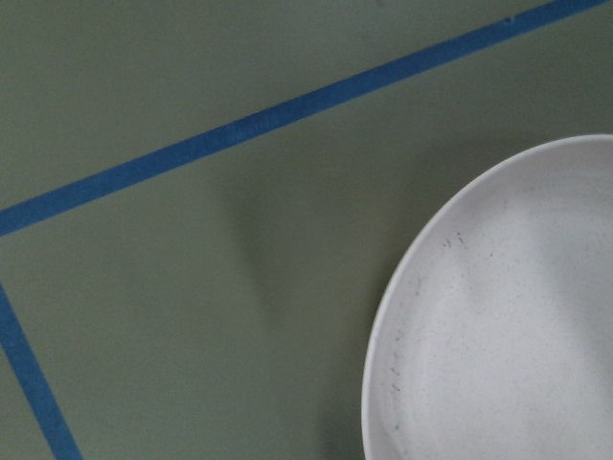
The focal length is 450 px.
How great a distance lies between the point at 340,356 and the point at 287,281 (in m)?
0.044

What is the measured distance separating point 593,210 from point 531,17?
101 mm

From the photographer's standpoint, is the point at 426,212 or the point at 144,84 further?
the point at 426,212

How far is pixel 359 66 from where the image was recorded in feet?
0.689

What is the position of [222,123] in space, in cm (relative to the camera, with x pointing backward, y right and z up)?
(-20.0, -3.8, 4.9)

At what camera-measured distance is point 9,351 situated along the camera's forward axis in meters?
0.187

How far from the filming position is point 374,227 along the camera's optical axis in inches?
8.34

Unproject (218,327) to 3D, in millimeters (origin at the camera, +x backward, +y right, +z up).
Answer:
(-201, -40, -43)

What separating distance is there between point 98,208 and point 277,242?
3.11 inches

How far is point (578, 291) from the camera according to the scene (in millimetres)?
214

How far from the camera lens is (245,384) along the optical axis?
203 millimetres

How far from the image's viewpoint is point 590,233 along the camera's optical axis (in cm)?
21.5

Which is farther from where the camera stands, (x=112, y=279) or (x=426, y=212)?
(x=426, y=212)

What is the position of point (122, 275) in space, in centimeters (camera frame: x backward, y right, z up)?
(-19.4, -8.1, -1.9)

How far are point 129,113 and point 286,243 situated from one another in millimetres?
89

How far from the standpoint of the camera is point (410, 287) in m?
0.194

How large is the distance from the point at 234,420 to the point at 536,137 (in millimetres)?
202

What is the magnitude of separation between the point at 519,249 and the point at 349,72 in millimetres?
116

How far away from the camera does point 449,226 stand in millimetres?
195

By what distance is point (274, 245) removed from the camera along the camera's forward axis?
8.05 inches
